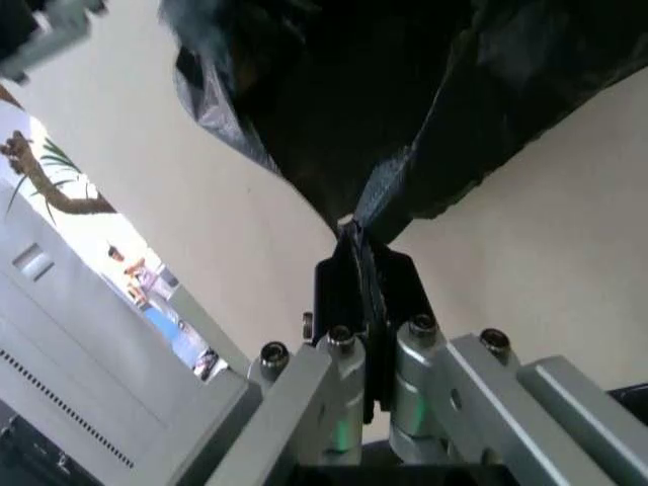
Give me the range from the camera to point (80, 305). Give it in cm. 101.7 centimeters
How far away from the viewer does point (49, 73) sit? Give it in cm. 49.3 centimeters
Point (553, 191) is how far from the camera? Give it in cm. 32.2 centimeters
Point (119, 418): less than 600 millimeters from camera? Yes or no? No
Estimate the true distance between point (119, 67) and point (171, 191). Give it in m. 0.149 meters
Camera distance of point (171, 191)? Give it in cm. 52.9 centimeters
